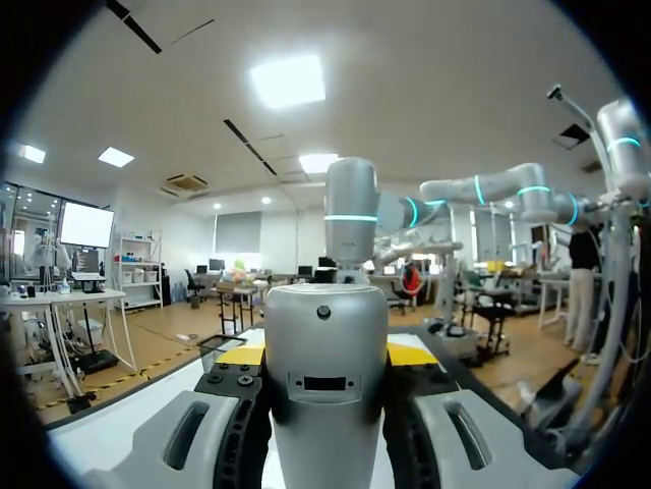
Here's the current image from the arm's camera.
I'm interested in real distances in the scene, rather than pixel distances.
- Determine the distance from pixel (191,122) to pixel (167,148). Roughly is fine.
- Around 78 centimeters.
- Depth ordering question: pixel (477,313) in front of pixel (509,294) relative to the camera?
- No.
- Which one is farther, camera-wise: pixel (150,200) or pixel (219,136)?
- Pixel (150,200).
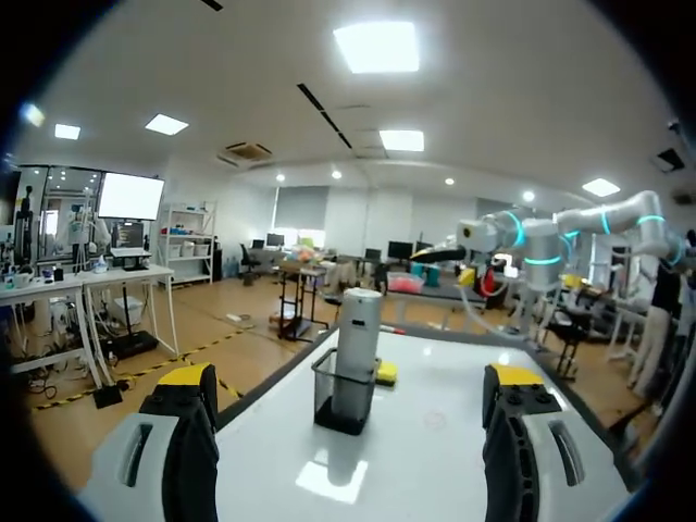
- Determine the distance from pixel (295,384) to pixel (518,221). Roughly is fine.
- Around 64 centimeters.
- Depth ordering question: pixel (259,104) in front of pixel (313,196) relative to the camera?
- Yes.
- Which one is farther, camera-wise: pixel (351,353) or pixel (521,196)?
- Pixel (521,196).
